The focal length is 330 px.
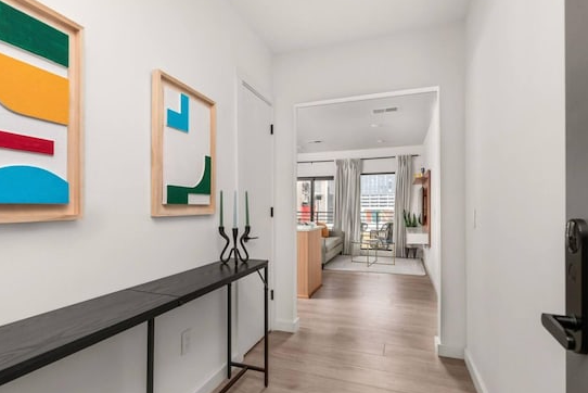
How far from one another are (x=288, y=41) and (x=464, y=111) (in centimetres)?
157

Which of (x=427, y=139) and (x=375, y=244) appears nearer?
(x=427, y=139)

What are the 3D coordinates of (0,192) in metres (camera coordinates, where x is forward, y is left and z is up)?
(0.95, 0.89, 0.01)

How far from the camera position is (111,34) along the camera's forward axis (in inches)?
54.3

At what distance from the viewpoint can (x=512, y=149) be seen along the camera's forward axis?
4.93ft

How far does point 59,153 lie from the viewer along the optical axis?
113cm

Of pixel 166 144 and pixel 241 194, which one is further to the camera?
pixel 241 194

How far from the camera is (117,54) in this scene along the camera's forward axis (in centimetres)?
141

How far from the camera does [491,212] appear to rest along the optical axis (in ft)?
6.05

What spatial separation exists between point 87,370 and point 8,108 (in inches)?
38.9

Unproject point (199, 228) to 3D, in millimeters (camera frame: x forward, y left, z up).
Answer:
(1946, 568, -191)

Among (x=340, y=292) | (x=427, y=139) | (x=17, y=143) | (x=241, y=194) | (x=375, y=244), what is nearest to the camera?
(x=17, y=143)

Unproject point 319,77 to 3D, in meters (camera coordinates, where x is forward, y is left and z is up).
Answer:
(3.08, -0.23, 1.08)

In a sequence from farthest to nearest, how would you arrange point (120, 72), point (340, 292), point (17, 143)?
point (340, 292), point (120, 72), point (17, 143)

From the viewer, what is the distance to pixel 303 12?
2541 mm

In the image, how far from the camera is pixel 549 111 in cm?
112

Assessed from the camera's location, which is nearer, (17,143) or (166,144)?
(17,143)

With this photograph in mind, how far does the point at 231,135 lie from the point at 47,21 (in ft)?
4.39

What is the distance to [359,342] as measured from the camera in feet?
9.31

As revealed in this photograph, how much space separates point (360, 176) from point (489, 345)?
6768 millimetres

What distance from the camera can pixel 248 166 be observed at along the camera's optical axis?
104 inches

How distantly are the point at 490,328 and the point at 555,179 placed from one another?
114cm

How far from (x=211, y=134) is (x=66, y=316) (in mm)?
1299
